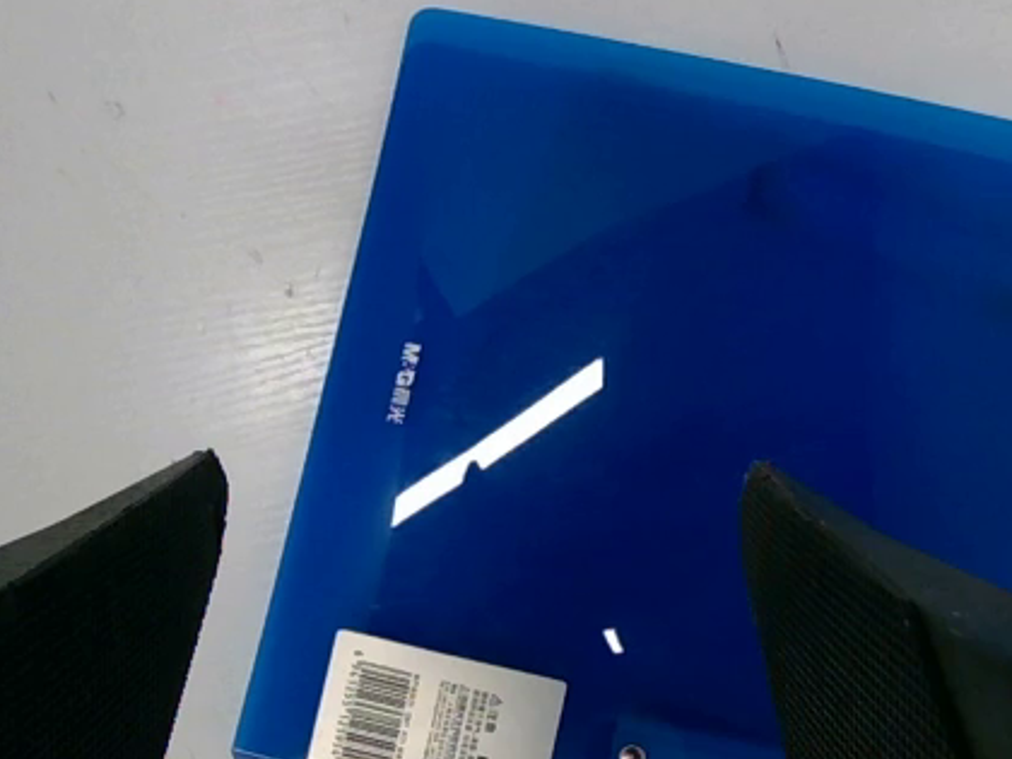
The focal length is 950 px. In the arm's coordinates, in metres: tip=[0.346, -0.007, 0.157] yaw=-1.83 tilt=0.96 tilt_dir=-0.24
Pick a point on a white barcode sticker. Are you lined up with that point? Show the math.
White barcode sticker: pixel (439, 707)
Where the gripper would land, going straight down: (510, 456)
Offset right in the picture ≈ -0.020 m
Offset up in the picture ≈ -0.074 m
Picture right, in the arm's axes = (cos(yaw), sin(yaw)) = (cos(-1.83), sin(-1.83)) = (-0.256, -0.967)
Picture up, in the arm's axes = (-sin(yaw), cos(yaw)) = (0.967, -0.256)
Move = offset right × picture right + offset up × picture up = -0.020 × (-0.256, -0.967) + (-0.074) × (0.967, -0.256) = (-0.066, 0.038) m
Goal = tip + move = (0.346, -0.007) + (-0.066, 0.038) = (0.280, 0.031) m
Distance to move = √((-0.066)² + 0.038²) = 0.076 m
Lined up (within 0.02 m)? 0.076 ≥ 0.02, so no
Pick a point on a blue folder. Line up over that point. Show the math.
Blue folder: pixel (827, 406)
Where the gripper would land, going straight down: (510, 456)
Offset right in the picture ≈ 0.097 m
Offset up in the picture ≈ 0.016 m
Picture right, in the arm's axes = (cos(yaw), sin(yaw)) = (cos(-1.83), sin(-1.83)) = (-0.256, -0.967)
Picture up, in the arm's axes = (-sin(yaw), cos(yaw)) = (0.967, -0.256)
Move = offset right × picture right + offset up × picture up = 0.097 × (-0.256, -0.967) + 0.016 × (0.967, -0.256) = (-0.009, -0.098) m
Goal = tip + move = (0.346, -0.007) + (-0.009, -0.098) = (0.337, -0.105) m
Distance to move = √((-0.009)² + (-0.098)²) = 0.098 m
Already lined up (within 0.02 m)? 0.098 ≥ 0.02, so no
